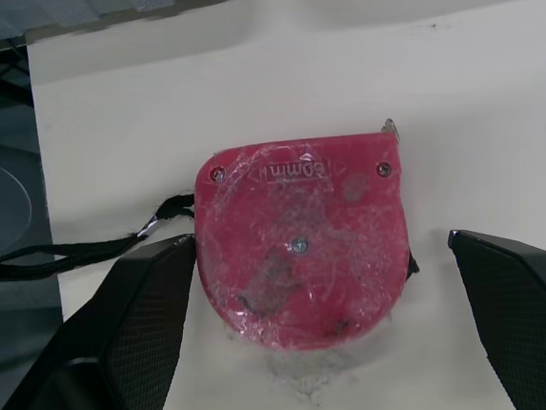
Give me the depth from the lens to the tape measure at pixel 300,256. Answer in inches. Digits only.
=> 3.7
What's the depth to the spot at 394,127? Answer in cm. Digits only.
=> 11.6
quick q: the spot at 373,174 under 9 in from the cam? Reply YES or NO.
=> YES
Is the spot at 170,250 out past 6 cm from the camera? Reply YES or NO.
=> YES
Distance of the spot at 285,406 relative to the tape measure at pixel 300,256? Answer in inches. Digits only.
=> 1.8
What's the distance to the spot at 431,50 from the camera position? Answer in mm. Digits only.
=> 121
